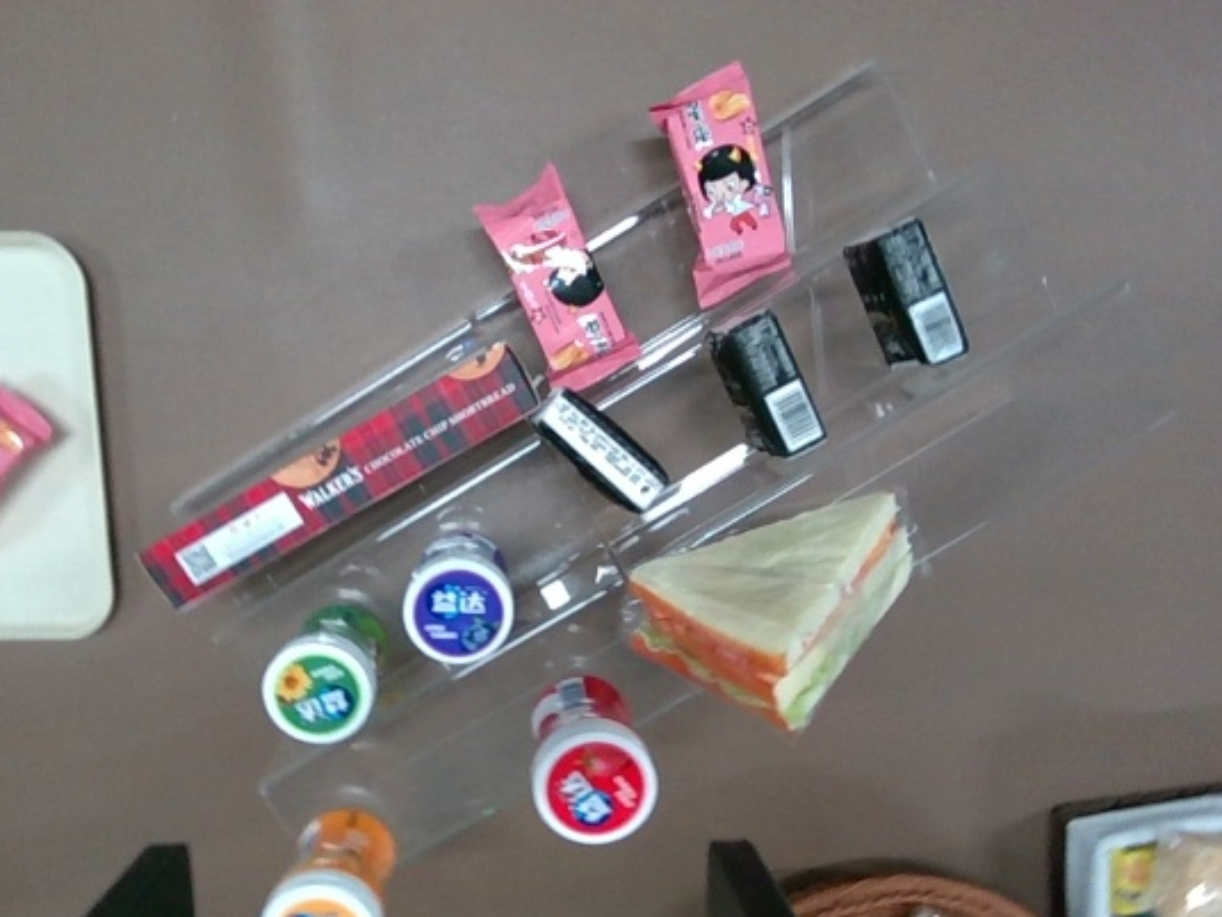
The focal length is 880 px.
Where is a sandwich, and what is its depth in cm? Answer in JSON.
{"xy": [760, 614], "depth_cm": 37.2}
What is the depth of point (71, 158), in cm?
55.3
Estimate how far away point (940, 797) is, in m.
0.639
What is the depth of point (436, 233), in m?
0.564
